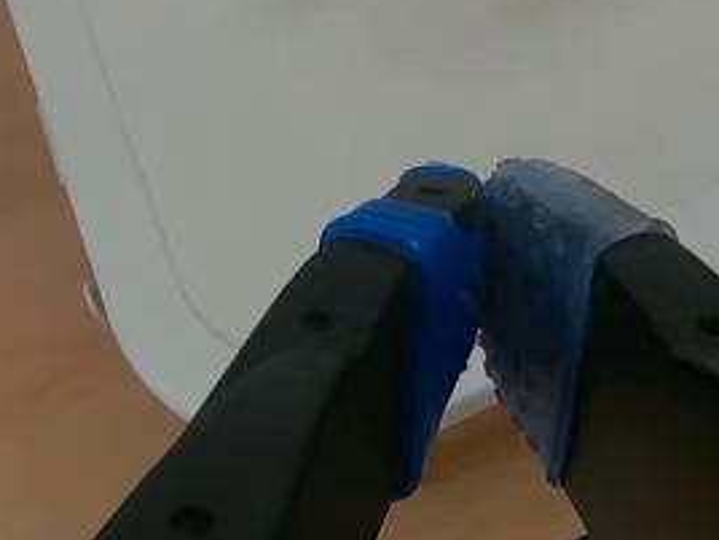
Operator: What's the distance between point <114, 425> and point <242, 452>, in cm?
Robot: The distance is about 45.6 centimetres.
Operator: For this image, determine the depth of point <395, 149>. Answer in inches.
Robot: Point <395, 149> sits about 11.2 inches away.
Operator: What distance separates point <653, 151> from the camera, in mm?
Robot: Approximately 273 millimetres.
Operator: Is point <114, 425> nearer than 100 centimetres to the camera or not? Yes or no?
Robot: yes
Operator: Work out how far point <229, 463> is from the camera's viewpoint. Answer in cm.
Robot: Looks like 7.6 centimetres.
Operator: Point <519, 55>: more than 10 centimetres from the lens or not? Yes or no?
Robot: yes
